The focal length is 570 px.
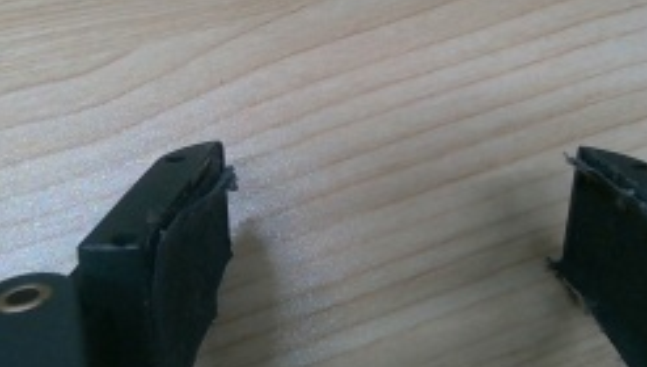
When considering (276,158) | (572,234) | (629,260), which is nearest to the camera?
(629,260)

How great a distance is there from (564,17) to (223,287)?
10.4cm

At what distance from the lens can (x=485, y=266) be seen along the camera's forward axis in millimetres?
111

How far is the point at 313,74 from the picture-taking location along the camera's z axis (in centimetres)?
13.1

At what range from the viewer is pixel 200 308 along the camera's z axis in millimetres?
84

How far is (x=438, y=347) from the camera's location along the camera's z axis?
0.105 m

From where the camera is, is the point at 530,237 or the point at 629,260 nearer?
the point at 629,260

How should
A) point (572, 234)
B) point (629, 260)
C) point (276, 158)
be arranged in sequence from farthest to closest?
1. point (276, 158)
2. point (572, 234)
3. point (629, 260)

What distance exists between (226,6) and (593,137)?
9.2 centimetres

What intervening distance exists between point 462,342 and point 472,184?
3.2cm

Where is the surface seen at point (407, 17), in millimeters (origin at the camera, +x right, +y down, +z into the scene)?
(21, -41, 138)

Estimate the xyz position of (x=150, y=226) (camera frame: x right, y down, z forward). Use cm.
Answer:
(-2.1, 0.5, 7.1)

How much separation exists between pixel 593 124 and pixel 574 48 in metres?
0.021

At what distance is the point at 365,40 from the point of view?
0.443 feet

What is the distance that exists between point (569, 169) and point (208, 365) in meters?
0.083

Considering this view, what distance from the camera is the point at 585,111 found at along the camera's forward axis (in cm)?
12.6

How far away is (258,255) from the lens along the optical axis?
11.2cm

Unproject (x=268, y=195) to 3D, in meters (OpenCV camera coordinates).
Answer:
(-0.011, 0.002, 0.118)

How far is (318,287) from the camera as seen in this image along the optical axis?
10.9cm

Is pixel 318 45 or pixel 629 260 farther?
pixel 318 45

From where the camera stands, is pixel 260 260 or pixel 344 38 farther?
pixel 344 38

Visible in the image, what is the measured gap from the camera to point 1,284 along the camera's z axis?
0.225ft

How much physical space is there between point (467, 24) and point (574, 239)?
2.54 inches
